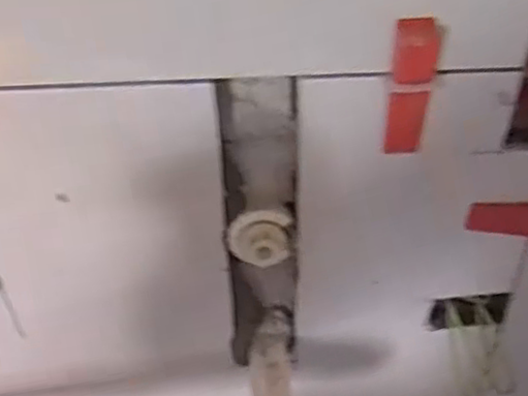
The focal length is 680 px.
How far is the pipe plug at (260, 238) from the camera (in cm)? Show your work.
Edges: (225, 238), (294, 238)
Physical size ≈ 4.0 cm
Size in pixels = 294 − 225 = 69 px
Distance from the camera = focal length × physical size ÷ size in pixels = 680 × 4.0 ÷ 69 = 39.4 cm
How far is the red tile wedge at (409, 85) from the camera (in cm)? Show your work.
Edges: (420, 17), (404, 153)
Physical size ≈ 7.0 cm
Size in pixels = √((420 − 404)² + (153 − 17)²) = 137 px
Distance from the camera = focal length × physical size ÷ size in pixels = 680 × 7.0 ÷ 137 = 34.7 cm
